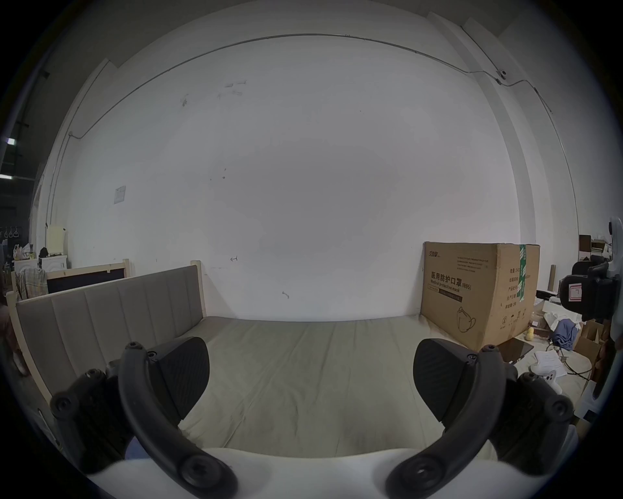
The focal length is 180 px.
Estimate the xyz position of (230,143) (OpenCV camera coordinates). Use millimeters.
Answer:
(-571, -752, 1083)

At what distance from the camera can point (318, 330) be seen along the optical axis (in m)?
0.973

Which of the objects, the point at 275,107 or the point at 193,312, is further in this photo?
the point at 275,107

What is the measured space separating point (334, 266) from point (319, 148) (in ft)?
2.519

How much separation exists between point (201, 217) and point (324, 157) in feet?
2.984

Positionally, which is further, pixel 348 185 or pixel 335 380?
pixel 348 185

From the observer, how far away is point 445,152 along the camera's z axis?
1067 mm

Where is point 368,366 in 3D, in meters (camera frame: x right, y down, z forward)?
(0.222, 0.458, 0.616)

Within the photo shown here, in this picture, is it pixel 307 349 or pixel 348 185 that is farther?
pixel 348 185

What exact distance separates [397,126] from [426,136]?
0.258 metres

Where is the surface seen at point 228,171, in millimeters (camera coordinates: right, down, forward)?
(-561, -530, 1093)

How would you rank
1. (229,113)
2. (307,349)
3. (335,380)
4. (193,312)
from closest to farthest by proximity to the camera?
(335,380) → (307,349) → (193,312) → (229,113)

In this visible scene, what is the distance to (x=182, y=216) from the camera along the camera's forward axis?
110.0 cm

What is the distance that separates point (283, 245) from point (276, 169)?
486 millimetres

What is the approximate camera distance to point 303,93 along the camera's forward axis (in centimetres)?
107.3

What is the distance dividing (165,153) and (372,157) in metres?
1.622

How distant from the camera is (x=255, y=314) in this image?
1127mm

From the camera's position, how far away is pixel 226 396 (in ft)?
1.404

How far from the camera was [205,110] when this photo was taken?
3.491 ft

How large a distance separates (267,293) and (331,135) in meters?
1.124

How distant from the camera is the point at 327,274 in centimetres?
112.0

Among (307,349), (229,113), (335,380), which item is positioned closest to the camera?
(335,380)

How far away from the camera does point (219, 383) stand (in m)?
0.483
